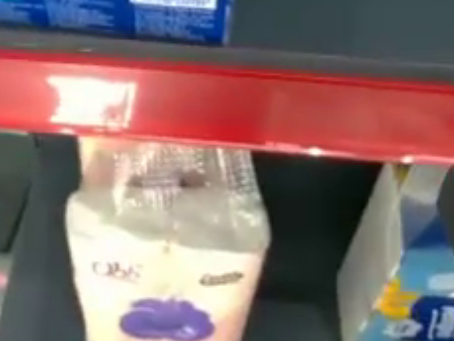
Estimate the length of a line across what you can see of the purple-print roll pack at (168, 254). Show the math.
Real size ≈ 15.6 cm
Edges: (72, 249), (262, 260)
Apparent size = √((262 - 72)² + (260 - 249)²) = 190 px
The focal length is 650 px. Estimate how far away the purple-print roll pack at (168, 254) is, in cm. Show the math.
Depth = focal length · real size / apparent size = 650 · 15.6 / 190 = 53.4 cm
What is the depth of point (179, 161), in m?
0.519
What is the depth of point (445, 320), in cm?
56.5
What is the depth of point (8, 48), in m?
0.304
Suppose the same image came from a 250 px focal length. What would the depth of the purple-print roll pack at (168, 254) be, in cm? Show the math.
Depth = focal length · real size / apparent size = 250 · 15.6 / 190 = 20.5 cm
